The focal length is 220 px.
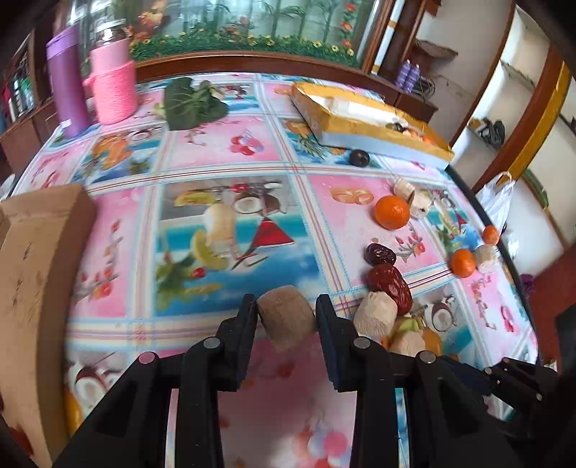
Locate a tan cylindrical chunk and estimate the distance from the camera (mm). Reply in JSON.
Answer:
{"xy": [287, 316], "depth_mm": 110}

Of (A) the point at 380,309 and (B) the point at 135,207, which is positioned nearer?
(A) the point at 380,309

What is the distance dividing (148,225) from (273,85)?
0.38m

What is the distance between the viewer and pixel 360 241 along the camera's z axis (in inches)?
7.52

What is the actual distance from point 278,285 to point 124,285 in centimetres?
11.5

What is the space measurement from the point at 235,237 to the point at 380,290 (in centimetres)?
11.6

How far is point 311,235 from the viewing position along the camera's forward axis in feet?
0.60

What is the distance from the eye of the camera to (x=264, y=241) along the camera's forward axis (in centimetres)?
17.2

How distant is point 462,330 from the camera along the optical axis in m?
0.16

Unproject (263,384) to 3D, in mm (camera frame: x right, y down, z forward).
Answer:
(-14, 86, 113)

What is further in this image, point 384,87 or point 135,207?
point 384,87

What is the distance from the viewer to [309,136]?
0.28 m

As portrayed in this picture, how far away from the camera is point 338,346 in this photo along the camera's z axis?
0.08 meters

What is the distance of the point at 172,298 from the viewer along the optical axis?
132 millimetres

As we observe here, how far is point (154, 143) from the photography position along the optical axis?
0.729 ft

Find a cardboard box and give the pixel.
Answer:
(32,288)

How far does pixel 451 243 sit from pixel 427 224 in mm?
45

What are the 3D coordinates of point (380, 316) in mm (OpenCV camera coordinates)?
(59, 47, 126)

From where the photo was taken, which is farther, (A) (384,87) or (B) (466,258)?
(A) (384,87)
